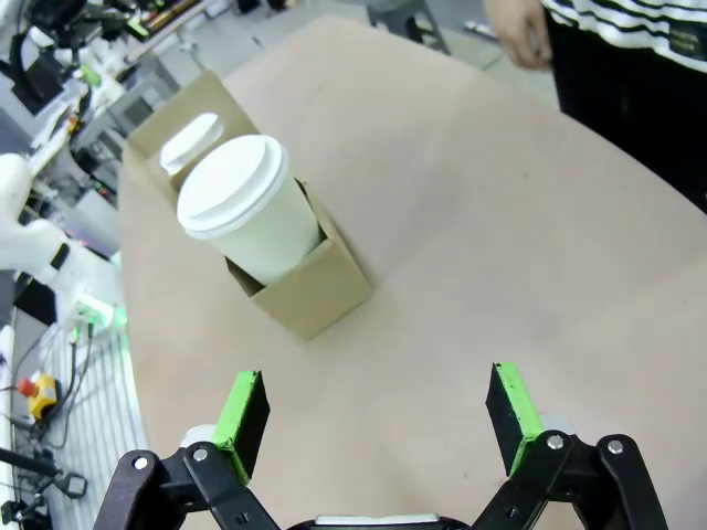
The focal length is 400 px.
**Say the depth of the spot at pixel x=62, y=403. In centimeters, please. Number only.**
67.3

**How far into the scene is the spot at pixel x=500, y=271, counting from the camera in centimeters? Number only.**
33.5

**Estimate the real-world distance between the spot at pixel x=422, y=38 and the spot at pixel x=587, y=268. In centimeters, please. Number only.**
223.1

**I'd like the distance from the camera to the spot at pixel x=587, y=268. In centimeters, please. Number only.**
30.3

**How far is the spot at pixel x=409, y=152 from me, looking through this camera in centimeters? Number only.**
45.1

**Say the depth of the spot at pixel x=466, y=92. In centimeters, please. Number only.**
47.3

